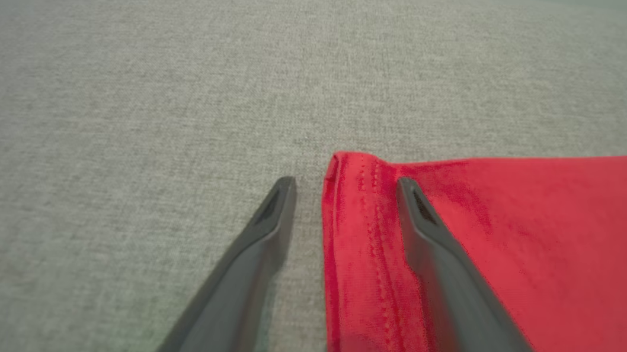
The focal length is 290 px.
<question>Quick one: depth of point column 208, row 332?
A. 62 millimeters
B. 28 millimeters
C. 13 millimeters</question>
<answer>A</answer>
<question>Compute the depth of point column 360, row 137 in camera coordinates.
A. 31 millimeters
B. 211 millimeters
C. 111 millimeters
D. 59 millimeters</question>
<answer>C</answer>
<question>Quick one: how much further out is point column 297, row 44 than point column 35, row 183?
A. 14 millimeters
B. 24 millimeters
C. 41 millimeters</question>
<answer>C</answer>
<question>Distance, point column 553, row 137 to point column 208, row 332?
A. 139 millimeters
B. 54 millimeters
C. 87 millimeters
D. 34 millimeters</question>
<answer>A</answer>
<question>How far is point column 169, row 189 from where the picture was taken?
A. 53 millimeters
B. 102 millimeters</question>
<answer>B</answer>
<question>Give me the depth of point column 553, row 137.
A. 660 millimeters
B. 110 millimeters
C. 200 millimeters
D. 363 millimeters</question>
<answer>B</answer>
